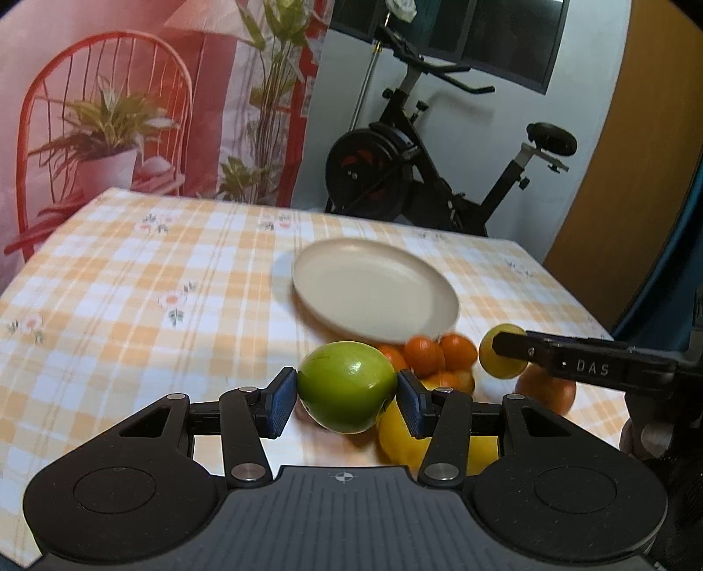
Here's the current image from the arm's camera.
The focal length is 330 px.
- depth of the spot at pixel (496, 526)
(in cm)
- Roughly 4.1 cm
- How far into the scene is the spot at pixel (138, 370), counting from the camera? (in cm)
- Roughly 23.0 cm
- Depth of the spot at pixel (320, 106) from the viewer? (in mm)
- Roughly 1420 mm
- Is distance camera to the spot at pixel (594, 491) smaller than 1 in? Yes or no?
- No
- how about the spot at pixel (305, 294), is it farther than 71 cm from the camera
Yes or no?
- No
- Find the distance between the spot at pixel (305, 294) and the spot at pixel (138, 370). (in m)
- Roughly 0.185 m
